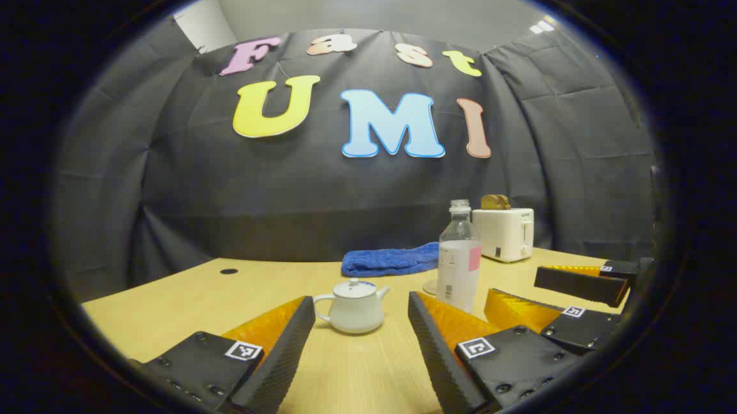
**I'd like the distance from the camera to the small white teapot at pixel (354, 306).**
Approximately 25.7cm.

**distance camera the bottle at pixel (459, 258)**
Approximately 26.2cm.

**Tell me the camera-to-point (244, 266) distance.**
Approximately 57.4cm.

